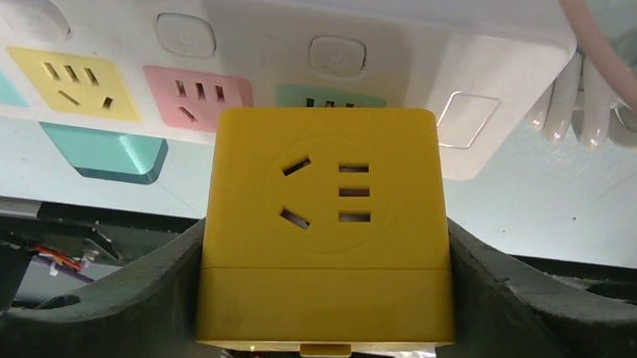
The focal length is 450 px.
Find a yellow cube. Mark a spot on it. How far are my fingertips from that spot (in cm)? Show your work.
Where the fingertips would meet: pixel (327, 215), depth ≈ 14.9 cm
Yellow cube: pixel (326, 272), depth ≈ 9.9 cm
Ahead = object depth - fingertip depth = 9.9 - 14.9 = -5.0 cm
Right of the fingertips ≈ 0.0 cm
Down from the fingertips ≈ 0.7 cm
Distance = √(ahead² + right² + down²) = √((-5.0)² + 0.0² + 0.7²) = 5.0 cm
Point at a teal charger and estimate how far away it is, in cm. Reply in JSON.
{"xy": [112, 156], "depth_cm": 19.9}
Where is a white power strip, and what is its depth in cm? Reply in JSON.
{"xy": [446, 22], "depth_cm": 10.8}
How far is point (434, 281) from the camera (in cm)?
10.0
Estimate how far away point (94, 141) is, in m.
0.189
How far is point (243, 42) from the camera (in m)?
0.122
